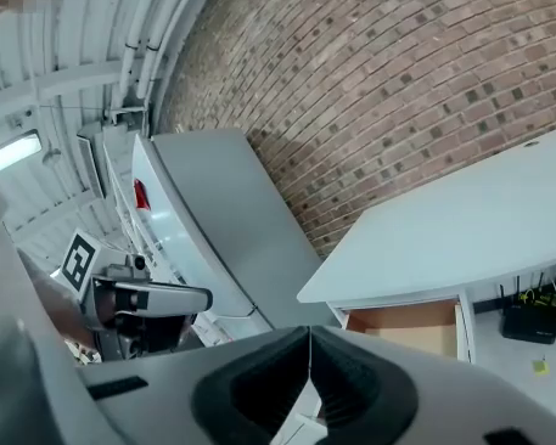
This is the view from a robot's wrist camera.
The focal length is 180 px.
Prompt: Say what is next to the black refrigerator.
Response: The refrigerator is grey and white, not black; a brick wall is next to it.

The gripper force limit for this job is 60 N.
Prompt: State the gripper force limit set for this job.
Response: The gripper force limit is 60 N.

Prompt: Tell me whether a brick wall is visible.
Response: Yes, it is.

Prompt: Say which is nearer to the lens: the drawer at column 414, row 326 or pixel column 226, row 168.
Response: drawer at column 414, row 326

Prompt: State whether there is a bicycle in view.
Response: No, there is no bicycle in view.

